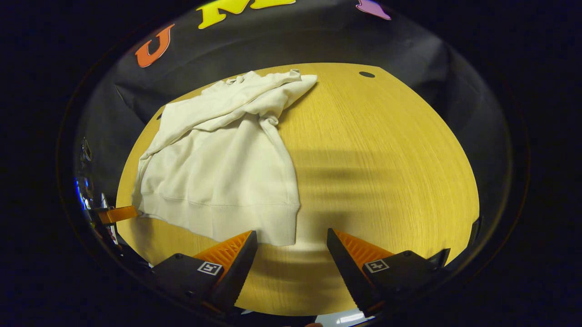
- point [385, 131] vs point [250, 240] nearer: point [250, 240]
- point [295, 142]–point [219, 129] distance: 15.7 cm
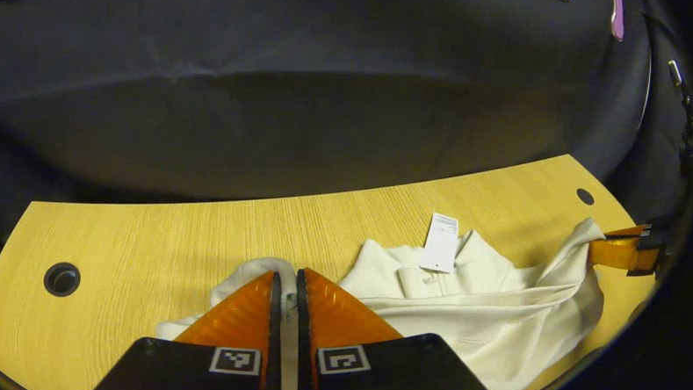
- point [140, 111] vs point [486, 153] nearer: point [140, 111]
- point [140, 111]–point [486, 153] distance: 45.2 cm
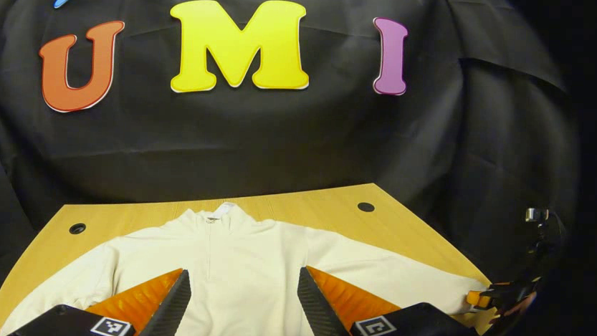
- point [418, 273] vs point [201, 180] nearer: point [418, 273]
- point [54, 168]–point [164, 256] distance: 54.5 cm
